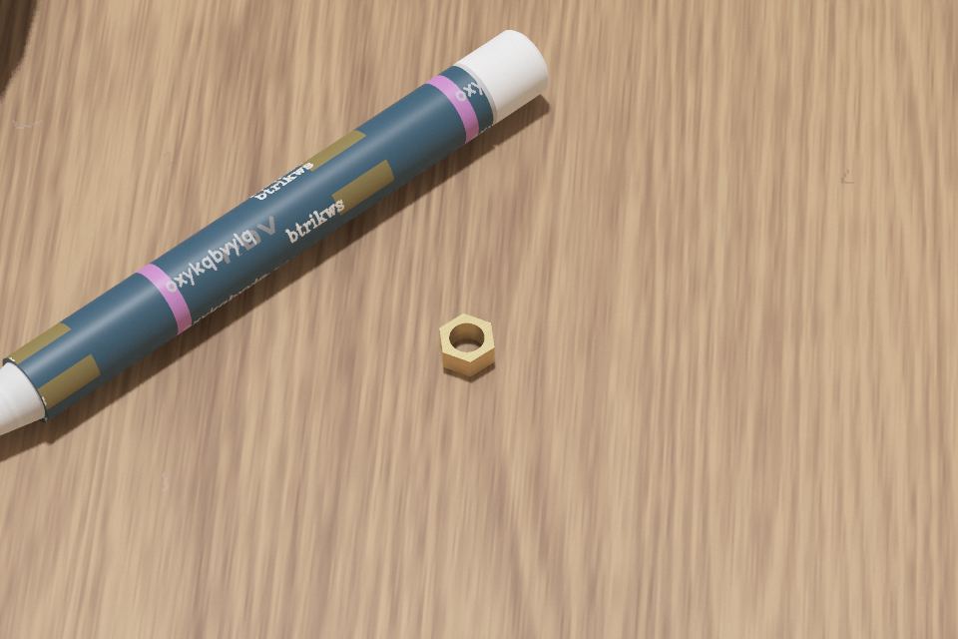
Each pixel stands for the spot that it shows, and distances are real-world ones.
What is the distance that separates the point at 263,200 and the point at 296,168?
0.035 ft

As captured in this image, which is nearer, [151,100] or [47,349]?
[47,349]

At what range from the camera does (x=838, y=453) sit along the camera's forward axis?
0.725m

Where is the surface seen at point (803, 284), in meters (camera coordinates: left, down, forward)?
(-0.061, -0.007, 0.747)

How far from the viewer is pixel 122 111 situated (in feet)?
2.528

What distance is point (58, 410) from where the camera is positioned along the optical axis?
2.372 ft

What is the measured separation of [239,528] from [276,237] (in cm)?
5.8

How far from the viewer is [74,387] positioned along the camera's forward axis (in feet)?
2.369

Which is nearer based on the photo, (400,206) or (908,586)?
(908,586)

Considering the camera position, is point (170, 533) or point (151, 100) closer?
point (170, 533)

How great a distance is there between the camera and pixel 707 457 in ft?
2.376

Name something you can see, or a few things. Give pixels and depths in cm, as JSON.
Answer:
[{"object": "nut", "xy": [462, 331], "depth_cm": 73.8}]

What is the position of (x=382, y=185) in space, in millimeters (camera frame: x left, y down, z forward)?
(18, -25, 749)

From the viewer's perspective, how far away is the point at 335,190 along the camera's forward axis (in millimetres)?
744

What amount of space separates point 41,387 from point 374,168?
0.078 metres

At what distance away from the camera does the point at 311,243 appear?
0.745 meters

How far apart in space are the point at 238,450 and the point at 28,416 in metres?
0.039

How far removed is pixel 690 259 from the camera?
75.0 cm
